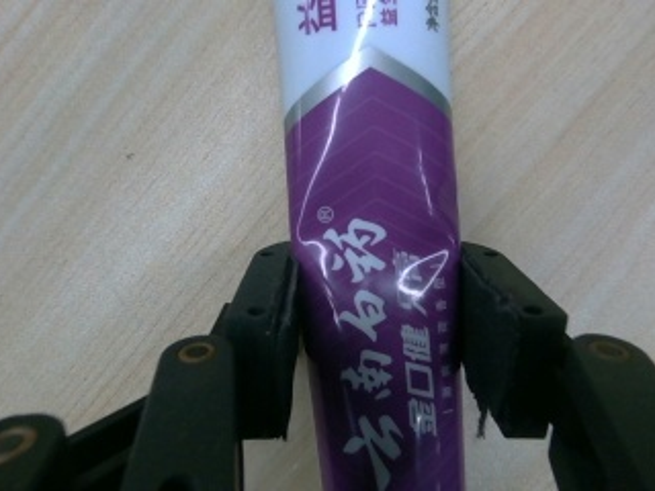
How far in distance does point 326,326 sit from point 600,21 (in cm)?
10.0

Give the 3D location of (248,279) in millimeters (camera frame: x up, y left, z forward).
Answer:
(-6, 14, 82)

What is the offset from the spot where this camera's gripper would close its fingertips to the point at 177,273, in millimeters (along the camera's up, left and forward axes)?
(1, 51, 0)

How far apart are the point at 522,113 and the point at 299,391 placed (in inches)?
3.38

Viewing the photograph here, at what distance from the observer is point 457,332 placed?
0.083m

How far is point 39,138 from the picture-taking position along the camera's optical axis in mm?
112

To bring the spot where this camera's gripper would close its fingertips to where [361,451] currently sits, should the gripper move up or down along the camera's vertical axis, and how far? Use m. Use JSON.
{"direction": "down", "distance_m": 0.031}

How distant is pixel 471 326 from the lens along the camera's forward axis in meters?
0.080

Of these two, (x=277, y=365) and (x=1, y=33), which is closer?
(x=277, y=365)

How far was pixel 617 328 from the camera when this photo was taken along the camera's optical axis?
0.369ft

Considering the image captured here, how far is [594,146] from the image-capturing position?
0.356ft

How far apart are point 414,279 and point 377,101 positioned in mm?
33

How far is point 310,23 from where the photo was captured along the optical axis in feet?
0.271

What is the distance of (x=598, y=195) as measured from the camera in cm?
11.0

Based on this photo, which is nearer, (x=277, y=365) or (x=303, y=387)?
(x=277, y=365)

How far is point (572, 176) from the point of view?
0.109 meters

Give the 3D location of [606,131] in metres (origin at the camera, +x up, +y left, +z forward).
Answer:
(0.028, -0.070, 0.108)

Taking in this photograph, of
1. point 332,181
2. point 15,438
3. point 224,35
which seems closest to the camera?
point 15,438

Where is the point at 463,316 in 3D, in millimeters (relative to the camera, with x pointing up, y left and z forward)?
(-13, -26, 83)

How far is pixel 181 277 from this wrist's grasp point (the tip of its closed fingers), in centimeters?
5.0

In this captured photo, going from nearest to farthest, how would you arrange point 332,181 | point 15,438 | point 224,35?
point 15,438, point 332,181, point 224,35

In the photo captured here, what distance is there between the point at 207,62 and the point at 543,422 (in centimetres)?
10.5

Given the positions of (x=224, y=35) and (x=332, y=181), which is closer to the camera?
(x=332, y=181)

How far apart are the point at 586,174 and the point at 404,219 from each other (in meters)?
0.061

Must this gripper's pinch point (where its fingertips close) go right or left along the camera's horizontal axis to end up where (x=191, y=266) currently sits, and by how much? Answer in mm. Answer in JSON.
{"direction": "left", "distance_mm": 47}

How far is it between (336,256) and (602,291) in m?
0.076

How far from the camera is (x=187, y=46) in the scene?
0.358ft
